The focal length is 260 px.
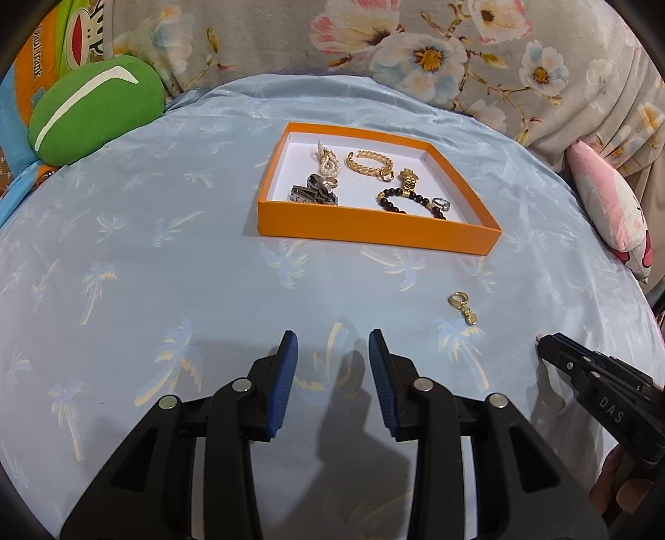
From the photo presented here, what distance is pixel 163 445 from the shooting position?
0.046 m

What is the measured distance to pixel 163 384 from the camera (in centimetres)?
10.3

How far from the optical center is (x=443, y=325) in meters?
0.154

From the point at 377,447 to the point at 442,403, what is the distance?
59 mm

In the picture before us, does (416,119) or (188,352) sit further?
(416,119)

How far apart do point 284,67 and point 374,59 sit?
0.656 ft

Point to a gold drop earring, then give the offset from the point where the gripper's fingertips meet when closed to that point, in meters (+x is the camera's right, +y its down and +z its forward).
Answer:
(462,306), offset (0.093, -0.009, 0.034)

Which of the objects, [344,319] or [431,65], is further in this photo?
[431,65]

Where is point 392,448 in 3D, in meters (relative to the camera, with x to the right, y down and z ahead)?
(0.030, 0.087, 0.100)

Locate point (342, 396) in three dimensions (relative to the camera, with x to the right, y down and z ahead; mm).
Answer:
(5, 64, 117)

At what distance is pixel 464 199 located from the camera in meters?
0.250

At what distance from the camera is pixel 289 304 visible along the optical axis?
15.1 cm

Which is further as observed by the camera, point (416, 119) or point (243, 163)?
point (416, 119)

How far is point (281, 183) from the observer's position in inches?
9.56

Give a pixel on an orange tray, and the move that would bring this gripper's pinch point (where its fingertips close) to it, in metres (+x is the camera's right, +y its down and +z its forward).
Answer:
[374,229], offset (0.032, -0.065, 0.058)

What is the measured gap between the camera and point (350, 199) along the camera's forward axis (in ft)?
0.788

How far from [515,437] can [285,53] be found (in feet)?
2.120

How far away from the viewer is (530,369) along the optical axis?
13.4cm

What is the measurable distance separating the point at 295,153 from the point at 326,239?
16.6cm

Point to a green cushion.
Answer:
[92, 108]
